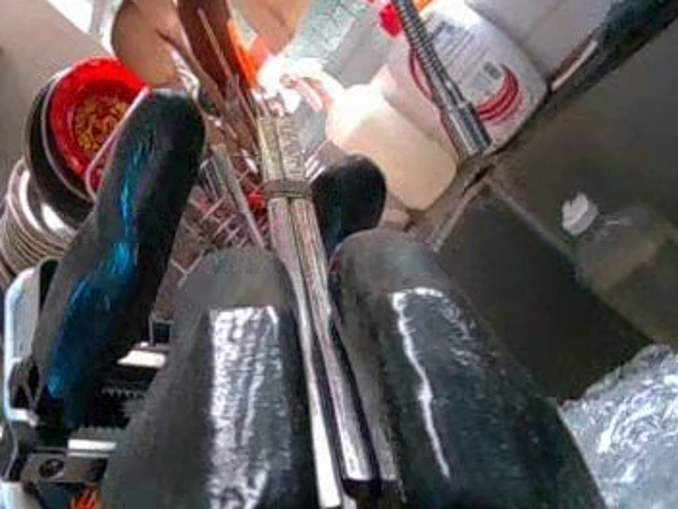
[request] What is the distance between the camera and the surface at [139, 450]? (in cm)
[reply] about 6.1 cm
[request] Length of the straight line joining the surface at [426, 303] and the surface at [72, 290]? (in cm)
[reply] about 12.8 cm
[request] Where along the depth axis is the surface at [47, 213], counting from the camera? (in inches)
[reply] about 35.5 in
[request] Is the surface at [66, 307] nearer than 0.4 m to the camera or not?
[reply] yep
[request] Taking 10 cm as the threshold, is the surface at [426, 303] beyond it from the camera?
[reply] nope
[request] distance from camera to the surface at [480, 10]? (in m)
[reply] about 0.673 m
